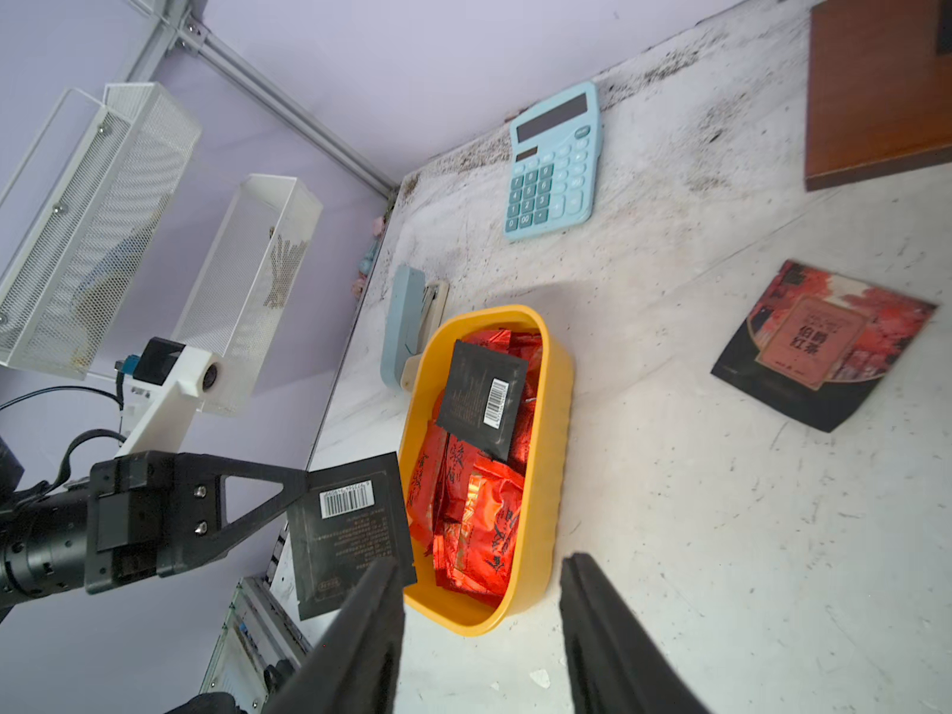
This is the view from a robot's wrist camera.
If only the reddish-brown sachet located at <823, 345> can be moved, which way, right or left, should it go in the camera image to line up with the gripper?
left

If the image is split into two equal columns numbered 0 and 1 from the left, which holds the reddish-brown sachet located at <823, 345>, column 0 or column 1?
column 1

